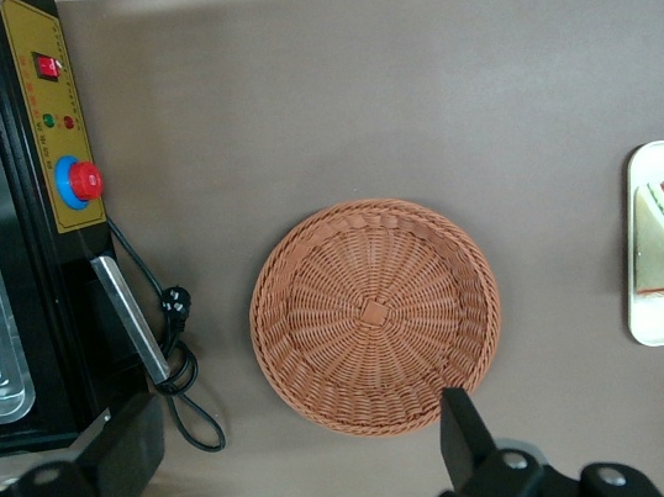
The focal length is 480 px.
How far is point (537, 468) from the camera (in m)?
0.103
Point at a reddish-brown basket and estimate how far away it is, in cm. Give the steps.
Position in the image: (375, 306)
Opposite edges: (251, 317), (499, 317)
Span in pixels = 499 - 251 = 248 px
Real span: about 28.9 cm
Depth = focal length * real span / span in pixels = 480 * 28.9 / 248 = 55.9 cm
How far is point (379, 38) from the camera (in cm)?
55.3
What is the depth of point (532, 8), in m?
0.550
